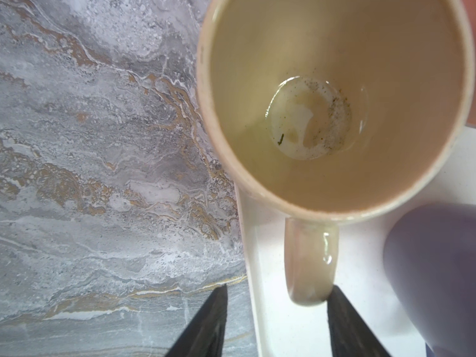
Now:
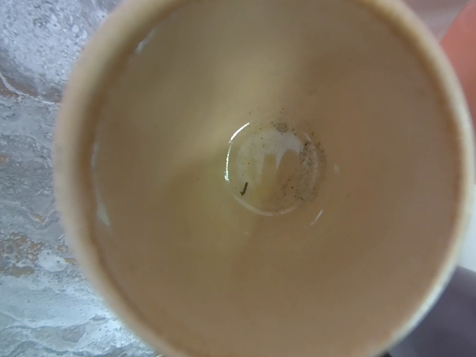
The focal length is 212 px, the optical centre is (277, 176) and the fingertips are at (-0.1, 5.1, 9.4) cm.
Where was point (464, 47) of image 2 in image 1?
[474, 0]
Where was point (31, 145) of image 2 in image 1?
[106, 105]
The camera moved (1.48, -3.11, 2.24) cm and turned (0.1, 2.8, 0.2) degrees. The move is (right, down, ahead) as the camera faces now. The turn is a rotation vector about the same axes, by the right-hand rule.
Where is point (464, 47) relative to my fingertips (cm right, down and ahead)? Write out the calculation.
In image 1: (474, 0)
Lens distortion: small, but non-square pixels can throw off triangulation
Depth ≈ 8.3 cm
Right of the camera ≈ 7.4 cm
Down from the camera ≈ -4.8 cm
From the fingertips = (right, down, depth) - fingertips = (7.4, -4.8, 8.3) - (-0.1, 5.1, 9.4) = (7.5, -9.9, -1.1) cm
Between the fingers? no
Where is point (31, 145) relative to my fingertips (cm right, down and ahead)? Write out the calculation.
In image 1: (106, 105)
Lens distortion: small
With the camera's turn undone = (106, 105) rotated by (-0.1, -2.8, -0.2) degrees = (88, 103)
Parallax in x = 88 - 31 = 57 px
Pixels from centre = 88 - 277 = -189 px
Depth = (focal length · move right - pixels from centre · move ahead) / parallax = (212 · 1.48 - (-189) · 2.24) / 57 = (313.76 - (-423.36)) / 57 = 737.12 / 57 = 12.9 cm
Right of the camera = (x - centre x) · depth / focal length = (31 - 277) · 12.9 / 212 = -15.0 cm
Down from the camera = (y - centre y) · depth / focal length = (145 - 176) · 12.9 / 212 = -1.9 cm
From the fingertips = (right, down, depth) - fingertips = (-15.0, -1.9, 12.9) - (-0.1, 5.1, 9.4) = (-14.9, -7.0, 3.5) cm
Between the fingers? no
